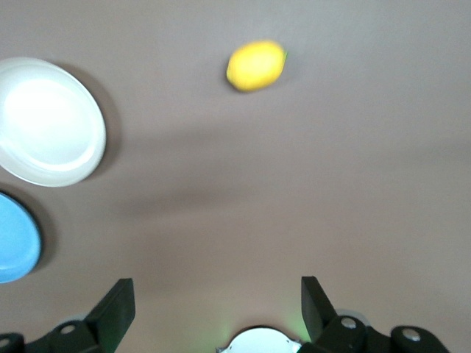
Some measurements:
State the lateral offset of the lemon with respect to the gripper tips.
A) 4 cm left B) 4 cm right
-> B) 4 cm right
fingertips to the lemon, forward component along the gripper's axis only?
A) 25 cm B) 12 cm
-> A) 25 cm
